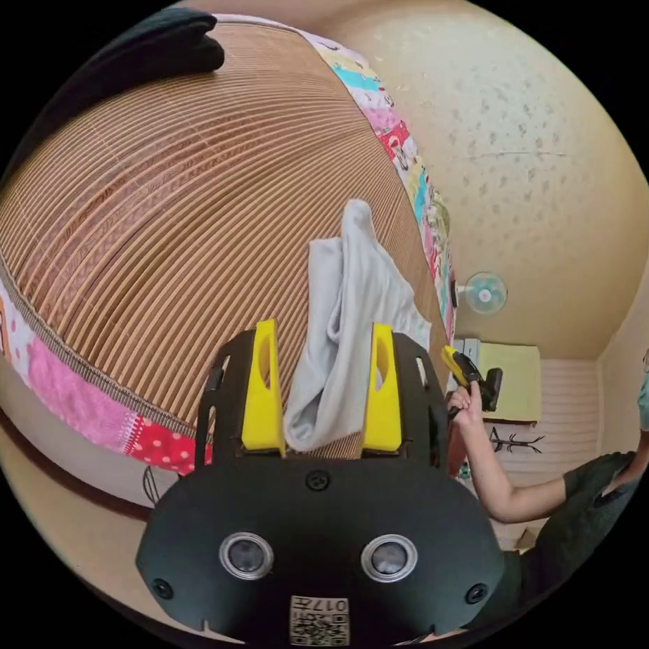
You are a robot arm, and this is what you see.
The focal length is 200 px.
Quick one: depth of the point at <430, 193>? Tell me briefly.
Depth: 106.9 cm.
Does the point at <224, 258> or the point at <484, 209> sit farther from the camera? Answer in a sentence.
The point at <484, 209> is further away.
So how far away from us is the point at <261, 233> in this picture? Tell me briefly.
Approximately 18.9 cm.
